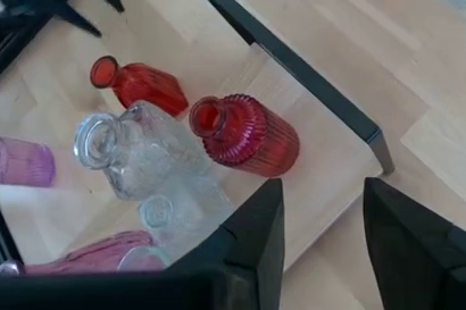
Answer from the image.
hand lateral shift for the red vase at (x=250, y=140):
Left: 3.9 cm
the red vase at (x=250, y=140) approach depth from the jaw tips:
16.0 cm
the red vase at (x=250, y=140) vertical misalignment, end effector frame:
Down: 4.7 cm
